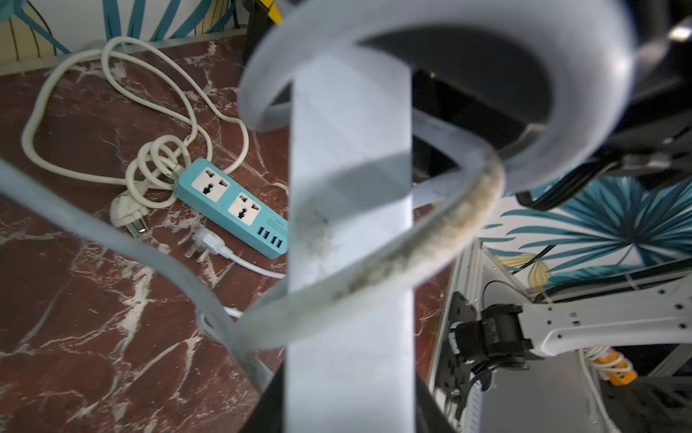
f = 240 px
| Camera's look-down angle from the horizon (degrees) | 48 degrees |
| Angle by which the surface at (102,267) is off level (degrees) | 0 degrees |
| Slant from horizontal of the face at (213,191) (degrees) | 7 degrees |
